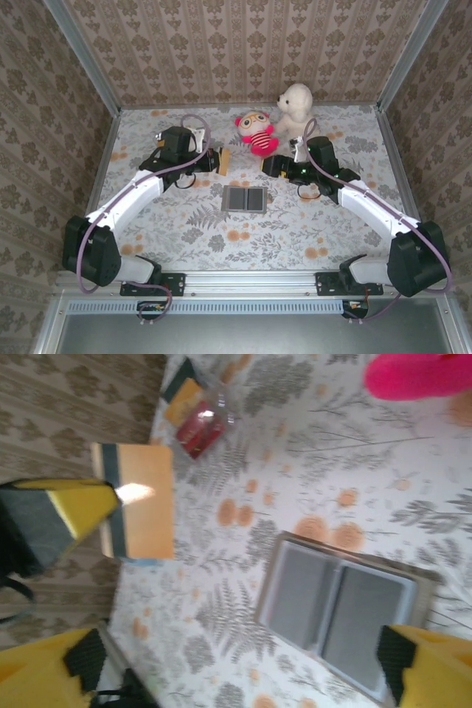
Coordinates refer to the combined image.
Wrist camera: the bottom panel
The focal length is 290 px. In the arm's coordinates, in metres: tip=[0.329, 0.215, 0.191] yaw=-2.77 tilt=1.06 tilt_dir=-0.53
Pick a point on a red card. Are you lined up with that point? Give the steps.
Red card: at (199, 428)
Where the gripper would land if lowered straight down: (423, 627)
Offset right in the image: about -0.240 m
Offset up in the image: about 0.294 m
Image right, in the arm's axes = (cos(yaw), sin(yaw)) = (cos(-2.77), sin(-2.77)) = (-0.932, -0.363)
Image up, in the arm's axes = (-sin(yaw), cos(yaw)) = (0.363, -0.932)
Move = offset right * image right + offset up * image up = -0.240 * (-0.932, -0.363) + 0.294 * (0.363, -0.932) = (0.330, -0.187) m
New position = tip + move = (0.329, 0.215) + (0.330, -0.187) = (0.659, 0.028) m
Length of the move = sqrt(0.330^2 + (-0.187)^2) = 0.379 m
Lined up (within 0.02 m)? 0.379 >= 0.02, so no
